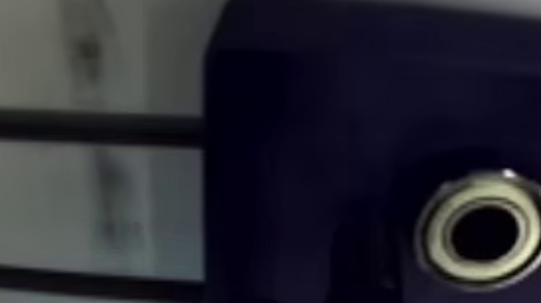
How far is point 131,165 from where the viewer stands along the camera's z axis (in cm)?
18.8

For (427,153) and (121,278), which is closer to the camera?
(427,153)

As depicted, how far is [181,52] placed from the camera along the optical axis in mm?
171

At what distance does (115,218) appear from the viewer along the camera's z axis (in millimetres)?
196

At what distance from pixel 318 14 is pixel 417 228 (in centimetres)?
5.5

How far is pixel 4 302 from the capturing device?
0.215 metres

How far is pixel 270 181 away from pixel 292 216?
11mm

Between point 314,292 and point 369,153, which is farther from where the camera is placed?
point 314,292

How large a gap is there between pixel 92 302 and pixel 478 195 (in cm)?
11.3

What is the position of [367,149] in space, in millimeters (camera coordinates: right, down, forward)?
(22, 0, 174)

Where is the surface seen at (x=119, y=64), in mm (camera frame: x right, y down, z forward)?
(-35, -20, 174)

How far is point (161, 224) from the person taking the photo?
7.72 inches

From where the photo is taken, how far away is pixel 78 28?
6.69 inches

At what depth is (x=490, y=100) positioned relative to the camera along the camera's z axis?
166 millimetres

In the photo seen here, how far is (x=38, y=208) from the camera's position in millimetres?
196

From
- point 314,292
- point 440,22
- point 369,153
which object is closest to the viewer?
point 440,22

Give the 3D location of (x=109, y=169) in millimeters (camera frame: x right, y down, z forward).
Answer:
(-40, 4, 189)

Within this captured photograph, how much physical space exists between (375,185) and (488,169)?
27mm

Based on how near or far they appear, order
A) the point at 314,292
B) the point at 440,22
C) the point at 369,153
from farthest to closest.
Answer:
the point at 314,292, the point at 369,153, the point at 440,22

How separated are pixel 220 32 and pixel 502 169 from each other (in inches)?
2.83

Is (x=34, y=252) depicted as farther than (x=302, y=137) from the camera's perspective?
Yes

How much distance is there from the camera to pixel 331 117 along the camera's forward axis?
0.563 ft

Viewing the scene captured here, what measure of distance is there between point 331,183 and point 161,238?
49 millimetres
